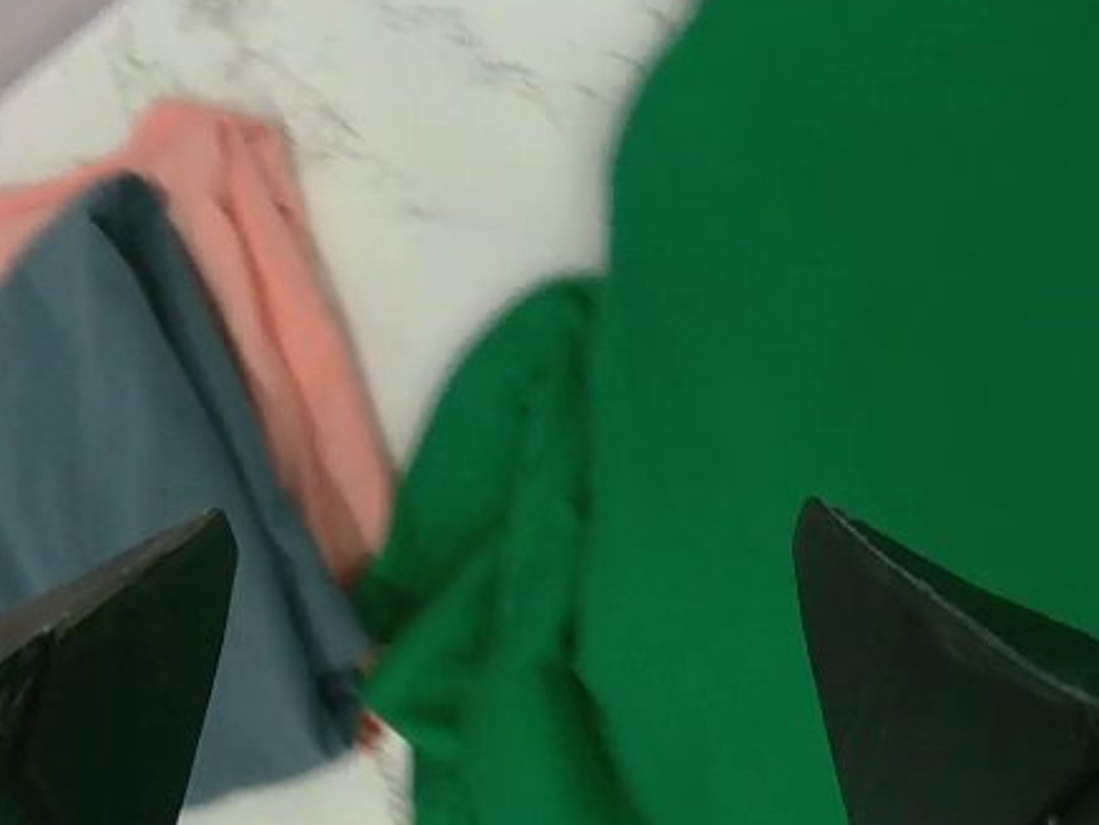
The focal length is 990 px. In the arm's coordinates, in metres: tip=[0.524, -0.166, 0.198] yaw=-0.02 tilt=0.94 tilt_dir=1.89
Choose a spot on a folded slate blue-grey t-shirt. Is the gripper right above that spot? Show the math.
Folded slate blue-grey t-shirt: at (28, 459)
Going straight down, the gripper lands at: (738, 465)
Error right in the picture ≈ -0.244 m
Error up in the picture ≈ -0.001 m
Picture right, in the arm's axes = (cos(yaw), sin(yaw)) = (cos(-0.02), sin(-0.02)) = (1.000, -0.020)
Picture up, in the arm's axes = (-sin(yaw), cos(yaw)) = (0.020, 1.000)
Move = error right · picture right + error up · picture up = -0.244 · (1.000, -0.020) + (-0.001) · (0.020, 1.000) = (-0.244, 0.004) m
Goal = tip + move = (0.524, -0.166) + (-0.244, 0.004) = (0.280, -0.162) m
Distance to move = √((-0.244)² + 0.004²) = 0.244 m
Lined up (within 0.02 m)? 0.244 ≥ 0.02, so no
